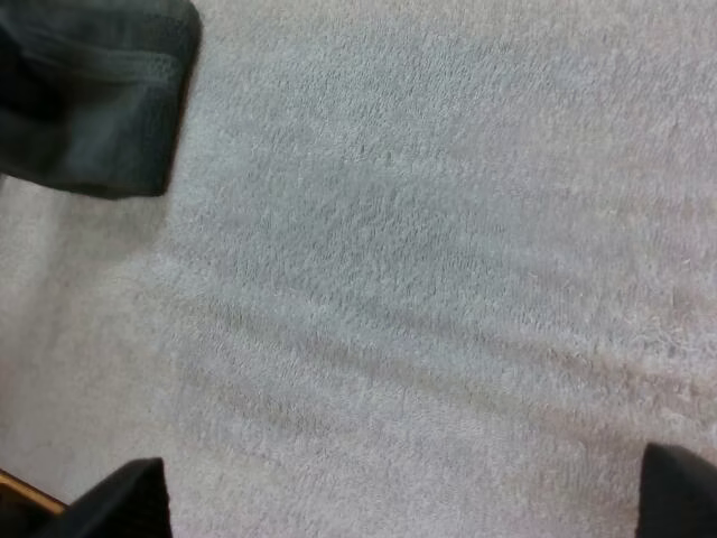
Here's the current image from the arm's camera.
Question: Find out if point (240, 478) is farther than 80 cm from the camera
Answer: No.

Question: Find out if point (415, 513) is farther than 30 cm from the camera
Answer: Yes.

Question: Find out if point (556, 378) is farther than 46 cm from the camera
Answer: No.

